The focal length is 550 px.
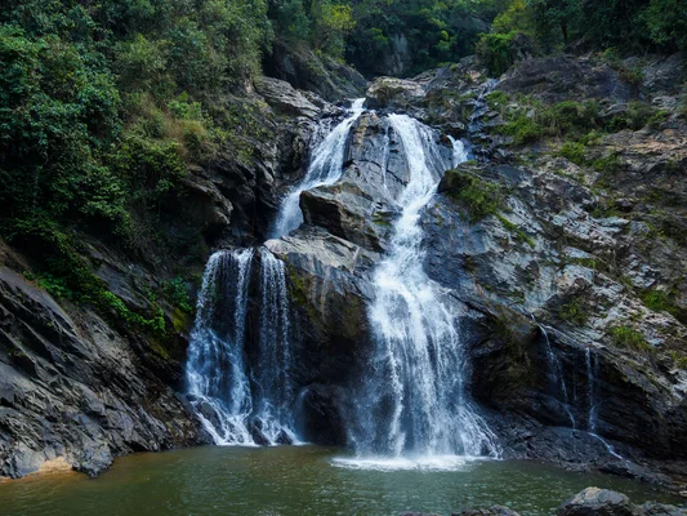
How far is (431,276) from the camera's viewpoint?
19.2 m

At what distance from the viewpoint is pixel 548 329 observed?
17.1m

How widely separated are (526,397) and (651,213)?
29.9 ft

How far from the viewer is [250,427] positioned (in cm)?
1579

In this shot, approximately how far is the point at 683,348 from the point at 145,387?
15905mm

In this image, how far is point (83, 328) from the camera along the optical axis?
14.3 metres

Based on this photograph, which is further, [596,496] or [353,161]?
[353,161]

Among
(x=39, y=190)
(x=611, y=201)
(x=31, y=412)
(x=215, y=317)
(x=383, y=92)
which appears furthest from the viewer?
(x=383, y=92)

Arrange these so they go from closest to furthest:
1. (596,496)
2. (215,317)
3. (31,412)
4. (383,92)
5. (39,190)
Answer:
(596,496) → (31,412) → (39,190) → (215,317) → (383,92)

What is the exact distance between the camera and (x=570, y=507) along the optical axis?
8661 mm

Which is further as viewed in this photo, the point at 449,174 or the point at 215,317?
the point at 449,174

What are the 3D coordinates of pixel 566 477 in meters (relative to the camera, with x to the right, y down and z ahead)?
(5.30, 5.23, 12.98)

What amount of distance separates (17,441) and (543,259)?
16436 mm

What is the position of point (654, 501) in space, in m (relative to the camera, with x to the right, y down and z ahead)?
(6.35, 4.97, 11.16)

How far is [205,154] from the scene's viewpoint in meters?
20.9

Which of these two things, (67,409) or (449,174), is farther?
(449,174)

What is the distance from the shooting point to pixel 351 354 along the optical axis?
16.8 metres

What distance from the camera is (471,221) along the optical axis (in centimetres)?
2061

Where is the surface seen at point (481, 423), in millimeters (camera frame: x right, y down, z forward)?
(4130, 4961, 16343)

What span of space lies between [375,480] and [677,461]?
909cm

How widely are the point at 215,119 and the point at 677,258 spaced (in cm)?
1923

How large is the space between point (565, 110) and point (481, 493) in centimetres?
2017

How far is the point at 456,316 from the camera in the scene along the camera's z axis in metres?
17.5
